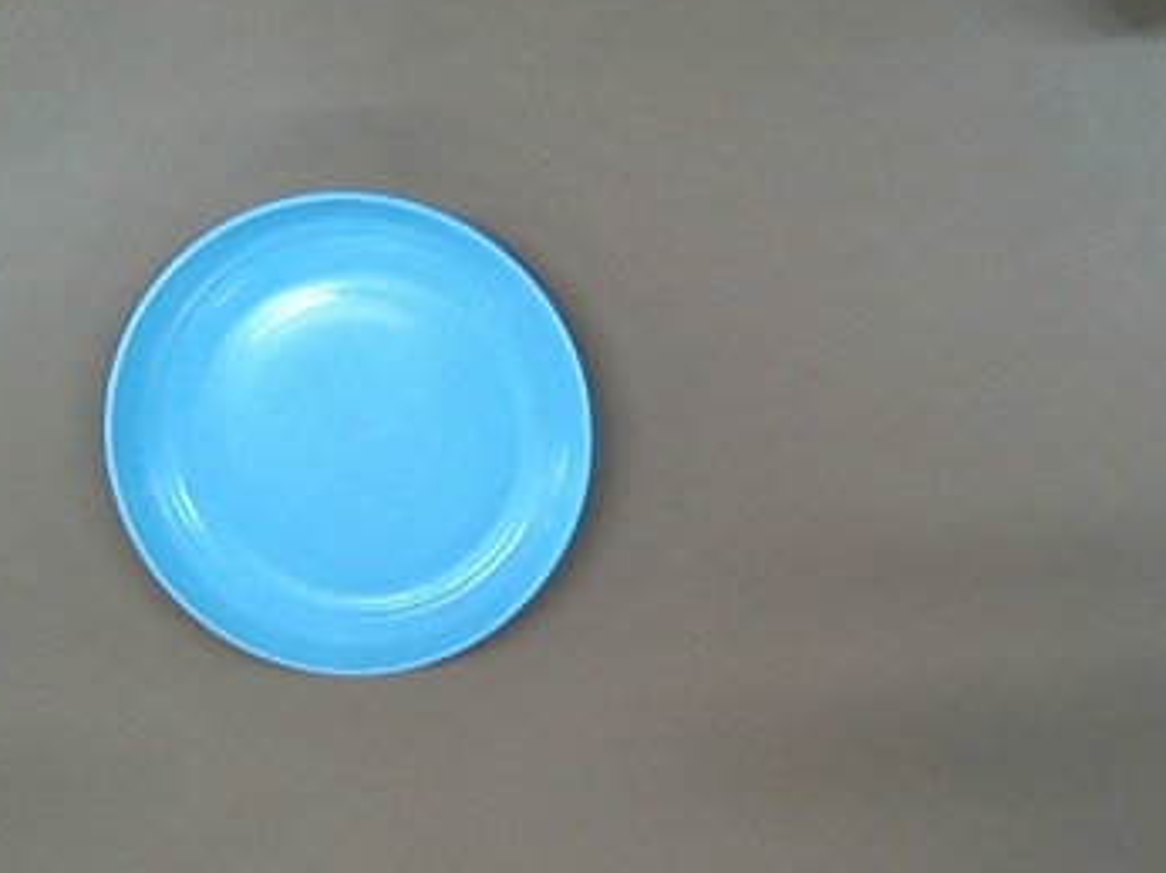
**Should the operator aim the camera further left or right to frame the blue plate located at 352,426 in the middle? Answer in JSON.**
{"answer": "left"}

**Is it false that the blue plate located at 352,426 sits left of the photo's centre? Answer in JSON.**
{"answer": "no"}

